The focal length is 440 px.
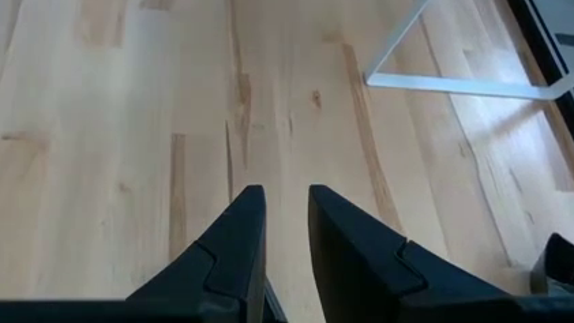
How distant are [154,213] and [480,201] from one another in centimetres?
27.7

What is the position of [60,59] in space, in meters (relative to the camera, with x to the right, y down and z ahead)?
(-0.184, -0.083, 0.341)

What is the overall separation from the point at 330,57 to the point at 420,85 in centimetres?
9.4

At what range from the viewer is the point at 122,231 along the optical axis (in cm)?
29.9

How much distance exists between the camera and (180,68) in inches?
14.62

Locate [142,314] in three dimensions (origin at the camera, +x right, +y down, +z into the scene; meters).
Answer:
(-0.011, 0.012, 0.033)

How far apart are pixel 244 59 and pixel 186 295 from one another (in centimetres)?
35.6

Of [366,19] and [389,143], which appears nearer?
[389,143]

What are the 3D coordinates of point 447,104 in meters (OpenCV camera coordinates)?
(0.157, -0.057, 0.444)

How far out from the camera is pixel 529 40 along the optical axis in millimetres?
525

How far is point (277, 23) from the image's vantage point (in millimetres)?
428

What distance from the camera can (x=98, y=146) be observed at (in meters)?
0.320

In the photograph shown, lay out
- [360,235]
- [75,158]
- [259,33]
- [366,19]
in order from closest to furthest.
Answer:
[360,235] < [75,158] < [259,33] < [366,19]

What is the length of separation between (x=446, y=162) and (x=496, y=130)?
7.9 cm

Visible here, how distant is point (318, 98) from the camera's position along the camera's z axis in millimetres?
400

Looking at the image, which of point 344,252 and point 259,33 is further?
point 259,33

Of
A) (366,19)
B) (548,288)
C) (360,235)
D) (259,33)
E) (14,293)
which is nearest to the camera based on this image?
(360,235)

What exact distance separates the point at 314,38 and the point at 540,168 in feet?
0.819

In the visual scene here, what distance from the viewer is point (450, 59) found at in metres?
0.475

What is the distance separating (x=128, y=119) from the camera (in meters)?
0.337

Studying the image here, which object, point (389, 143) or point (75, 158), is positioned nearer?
point (75, 158)

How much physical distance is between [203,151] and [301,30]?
170 mm

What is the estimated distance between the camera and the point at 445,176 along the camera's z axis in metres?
0.402
